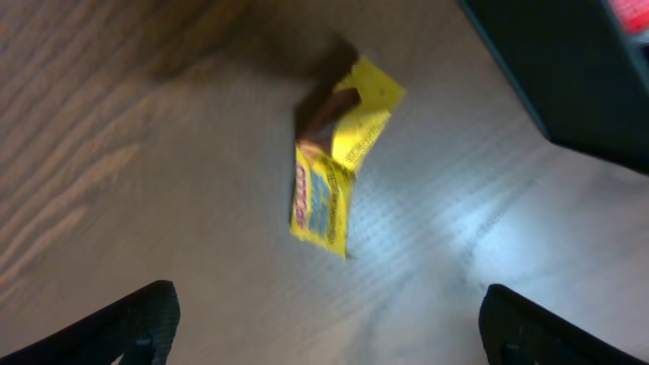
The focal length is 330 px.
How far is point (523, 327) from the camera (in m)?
0.075
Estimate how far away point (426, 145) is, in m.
0.197
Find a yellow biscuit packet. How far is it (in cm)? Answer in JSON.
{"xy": [335, 142], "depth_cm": 15.8}
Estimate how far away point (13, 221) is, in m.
0.216
